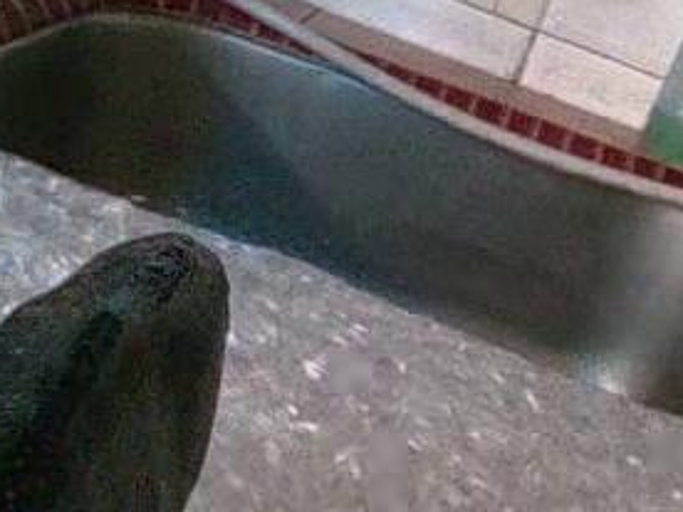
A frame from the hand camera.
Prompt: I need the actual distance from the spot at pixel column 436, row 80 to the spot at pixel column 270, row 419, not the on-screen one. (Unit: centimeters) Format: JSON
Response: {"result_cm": 41.9}

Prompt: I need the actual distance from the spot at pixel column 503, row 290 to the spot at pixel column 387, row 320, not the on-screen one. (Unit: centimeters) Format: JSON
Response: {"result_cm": 37.7}

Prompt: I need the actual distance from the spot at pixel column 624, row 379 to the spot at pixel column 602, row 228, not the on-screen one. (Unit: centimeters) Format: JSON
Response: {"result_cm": 9.2}

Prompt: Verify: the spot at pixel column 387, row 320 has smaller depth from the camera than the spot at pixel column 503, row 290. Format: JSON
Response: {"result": true}

